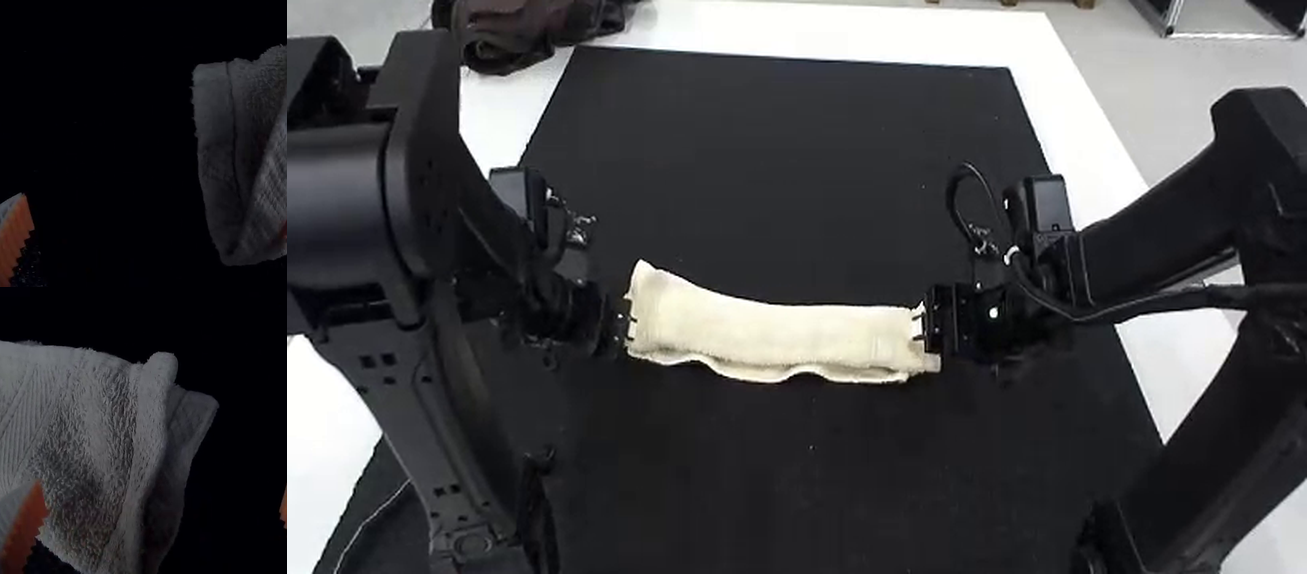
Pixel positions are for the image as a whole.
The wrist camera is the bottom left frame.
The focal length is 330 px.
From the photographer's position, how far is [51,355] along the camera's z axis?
18.1 cm

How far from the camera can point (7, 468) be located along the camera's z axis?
17.0 centimetres

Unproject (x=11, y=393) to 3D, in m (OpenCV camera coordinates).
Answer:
(-0.081, -0.023, 0.185)

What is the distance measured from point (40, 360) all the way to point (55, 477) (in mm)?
72

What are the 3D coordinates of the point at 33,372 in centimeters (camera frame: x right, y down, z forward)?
(-6.6, -3.4, 18.4)

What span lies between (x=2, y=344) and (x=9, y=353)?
0.038 feet

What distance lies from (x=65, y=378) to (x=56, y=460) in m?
0.046

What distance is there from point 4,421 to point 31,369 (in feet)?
0.115

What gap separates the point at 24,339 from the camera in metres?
0.199

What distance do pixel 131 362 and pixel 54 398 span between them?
0.047 metres

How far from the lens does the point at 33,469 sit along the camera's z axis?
0.539ft

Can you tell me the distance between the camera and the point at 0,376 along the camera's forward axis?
19.1 cm

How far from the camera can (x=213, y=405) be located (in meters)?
0.146

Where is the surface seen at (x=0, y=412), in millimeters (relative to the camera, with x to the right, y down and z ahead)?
(-87, -11, 183)

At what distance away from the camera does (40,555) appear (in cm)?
16.3

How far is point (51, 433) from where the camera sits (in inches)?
6.72

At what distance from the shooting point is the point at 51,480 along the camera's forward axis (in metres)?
0.158

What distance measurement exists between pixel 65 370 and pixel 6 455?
2.32 inches
